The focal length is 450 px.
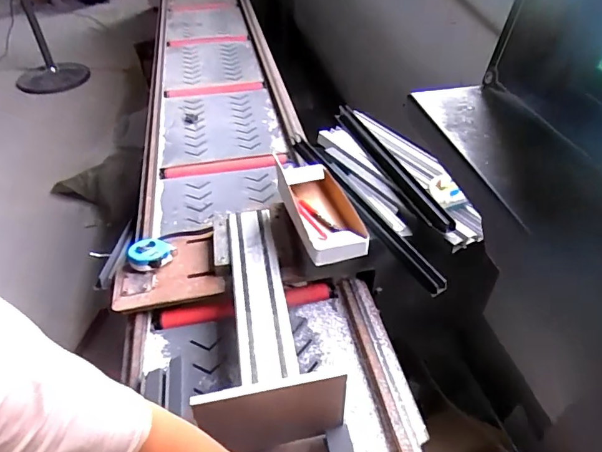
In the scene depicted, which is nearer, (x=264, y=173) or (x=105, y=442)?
(x=105, y=442)

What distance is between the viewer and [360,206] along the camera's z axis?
810 mm

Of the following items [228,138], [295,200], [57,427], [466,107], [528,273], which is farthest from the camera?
[228,138]

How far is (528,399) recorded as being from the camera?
1.126 meters

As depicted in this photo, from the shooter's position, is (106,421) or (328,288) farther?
(328,288)

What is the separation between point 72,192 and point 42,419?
2.142 meters

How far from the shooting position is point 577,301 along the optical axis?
3.180 ft

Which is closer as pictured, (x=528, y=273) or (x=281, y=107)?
(x=528, y=273)

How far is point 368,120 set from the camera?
1070 mm

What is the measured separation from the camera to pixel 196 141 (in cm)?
124.7

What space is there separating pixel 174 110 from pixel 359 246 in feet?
2.964

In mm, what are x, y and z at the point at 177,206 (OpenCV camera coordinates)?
(-279, -44, 1037)

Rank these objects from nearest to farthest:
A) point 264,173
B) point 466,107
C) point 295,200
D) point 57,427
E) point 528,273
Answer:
point 57,427
point 466,107
point 295,200
point 528,273
point 264,173

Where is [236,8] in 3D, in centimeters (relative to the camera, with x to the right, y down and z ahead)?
(-32.2, -109.2, 224.9)

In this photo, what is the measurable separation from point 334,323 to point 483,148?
0.526m

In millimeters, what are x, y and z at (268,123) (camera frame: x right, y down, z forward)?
(-95, -303, 1328)

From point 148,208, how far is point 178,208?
0.071m

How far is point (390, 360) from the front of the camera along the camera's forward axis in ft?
2.446

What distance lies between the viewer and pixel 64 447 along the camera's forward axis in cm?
28.1

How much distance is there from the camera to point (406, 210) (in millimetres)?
808

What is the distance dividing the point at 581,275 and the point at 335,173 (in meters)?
0.562

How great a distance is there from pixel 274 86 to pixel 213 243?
832 millimetres

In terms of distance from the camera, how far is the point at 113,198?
2102 mm
